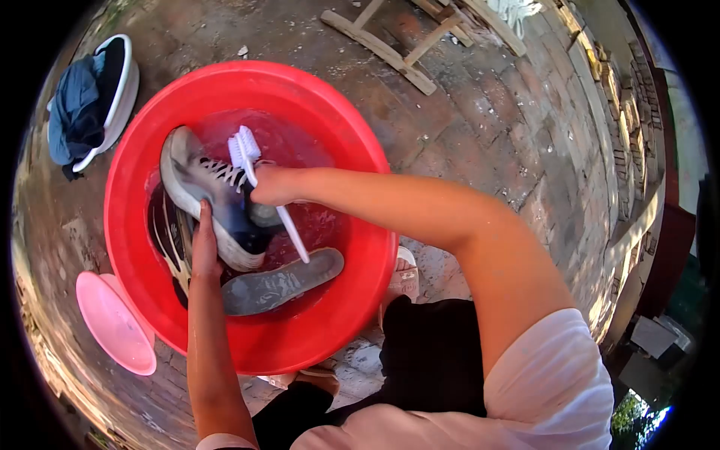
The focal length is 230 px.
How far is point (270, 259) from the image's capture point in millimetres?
398

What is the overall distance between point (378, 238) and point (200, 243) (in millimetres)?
284

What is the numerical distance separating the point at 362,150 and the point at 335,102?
7.6 cm

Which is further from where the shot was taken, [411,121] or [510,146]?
[510,146]

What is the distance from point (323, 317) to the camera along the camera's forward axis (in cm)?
41.7

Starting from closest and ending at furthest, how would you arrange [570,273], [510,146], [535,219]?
[510,146], [535,219], [570,273]

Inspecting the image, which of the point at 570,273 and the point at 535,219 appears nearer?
the point at 535,219

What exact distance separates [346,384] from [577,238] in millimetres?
1363

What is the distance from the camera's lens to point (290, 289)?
42.6cm

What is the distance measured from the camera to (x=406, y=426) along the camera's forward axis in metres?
0.144

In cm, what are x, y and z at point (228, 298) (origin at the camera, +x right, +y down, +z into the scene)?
(-27.5, 13.4, 40.1)

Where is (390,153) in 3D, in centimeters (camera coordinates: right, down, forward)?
(6.3, -17.5, 48.4)

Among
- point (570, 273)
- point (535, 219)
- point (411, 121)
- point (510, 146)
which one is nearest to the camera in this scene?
point (411, 121)

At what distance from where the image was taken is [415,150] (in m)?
0.496

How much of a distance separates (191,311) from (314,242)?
24.9cm

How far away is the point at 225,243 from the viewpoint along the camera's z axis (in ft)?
1.066

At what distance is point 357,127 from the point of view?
279 millimetres

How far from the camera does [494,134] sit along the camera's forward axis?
0.538m

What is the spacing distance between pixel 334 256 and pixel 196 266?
24.9 cm

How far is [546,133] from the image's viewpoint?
0.602 metres

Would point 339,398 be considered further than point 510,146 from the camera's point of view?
Yes

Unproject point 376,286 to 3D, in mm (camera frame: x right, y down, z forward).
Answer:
(21, 81, 340)

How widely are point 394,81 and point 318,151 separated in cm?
26.2
